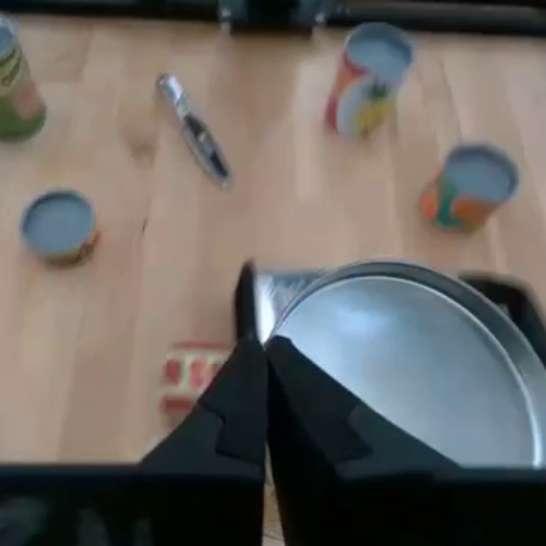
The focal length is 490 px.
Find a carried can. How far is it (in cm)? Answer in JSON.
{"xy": [476, 182], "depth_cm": 41.8}
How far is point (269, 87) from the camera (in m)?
0.534
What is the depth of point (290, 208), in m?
0.468
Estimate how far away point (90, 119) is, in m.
0.511
